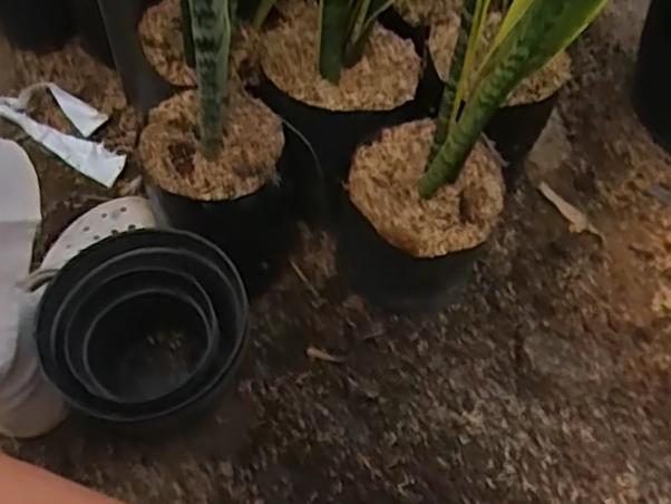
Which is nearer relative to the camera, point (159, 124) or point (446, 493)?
point (446, 493)

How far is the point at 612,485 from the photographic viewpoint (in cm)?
59.9

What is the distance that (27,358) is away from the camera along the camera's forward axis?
0.623 meters

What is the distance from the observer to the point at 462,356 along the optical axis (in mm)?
746

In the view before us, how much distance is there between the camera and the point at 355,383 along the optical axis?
0.713 m

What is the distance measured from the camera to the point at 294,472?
678 mm

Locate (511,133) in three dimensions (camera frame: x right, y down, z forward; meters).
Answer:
(0.181, -0.122, 0.740)

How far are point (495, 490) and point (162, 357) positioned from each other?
1.057 ft

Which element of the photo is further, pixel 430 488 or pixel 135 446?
pixel 135 446

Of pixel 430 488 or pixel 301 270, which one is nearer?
pixel 430 488

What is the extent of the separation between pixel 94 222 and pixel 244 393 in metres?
0.252

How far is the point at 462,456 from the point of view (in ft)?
1.978

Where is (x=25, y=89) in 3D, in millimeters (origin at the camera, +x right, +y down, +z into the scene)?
(-403, -210, 933)

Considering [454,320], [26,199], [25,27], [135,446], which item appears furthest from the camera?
[25,27]

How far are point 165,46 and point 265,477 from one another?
45.1 centimetres

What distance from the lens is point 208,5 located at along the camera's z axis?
0.531m

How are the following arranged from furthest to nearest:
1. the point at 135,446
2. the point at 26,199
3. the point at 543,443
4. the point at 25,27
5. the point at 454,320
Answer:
the point at 25,27 > the point at 454,320 > the point at 135,446 > the point at 543,443 > the point at 26,199

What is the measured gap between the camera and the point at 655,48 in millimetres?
865

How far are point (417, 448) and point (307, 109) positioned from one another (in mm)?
337

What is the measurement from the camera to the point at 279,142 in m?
0.705

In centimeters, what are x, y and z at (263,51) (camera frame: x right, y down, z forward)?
(-7.4, -20.7, 74.5)

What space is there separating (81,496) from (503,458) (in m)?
0.372

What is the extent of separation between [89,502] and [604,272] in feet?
2.111
